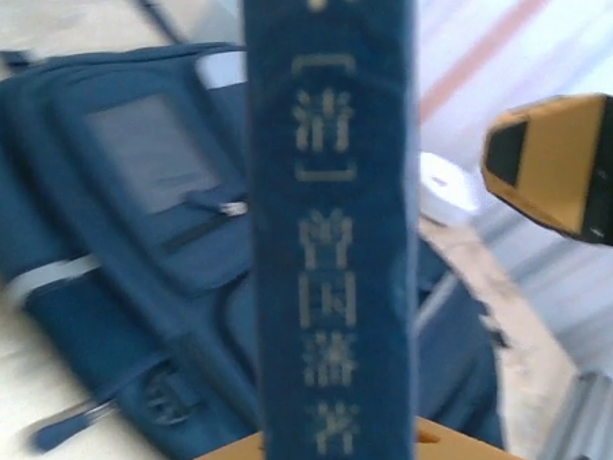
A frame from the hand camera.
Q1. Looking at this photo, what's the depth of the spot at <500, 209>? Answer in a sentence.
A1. The camera is 78 centimetres from the spot at <500, 209>.

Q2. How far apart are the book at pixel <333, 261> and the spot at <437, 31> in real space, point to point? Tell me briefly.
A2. About 82 centimetres.

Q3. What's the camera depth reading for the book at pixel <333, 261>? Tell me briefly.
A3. Around 5 centimetres.

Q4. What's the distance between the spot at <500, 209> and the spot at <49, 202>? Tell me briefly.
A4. Around 64 centimetres.

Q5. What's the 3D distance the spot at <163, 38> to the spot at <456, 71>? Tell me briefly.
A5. Just about 43 centimetres.

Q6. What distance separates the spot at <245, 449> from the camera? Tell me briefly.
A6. 8 centimetres, roughly.

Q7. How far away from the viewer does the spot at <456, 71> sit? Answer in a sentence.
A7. I'd say 78 centimetres.

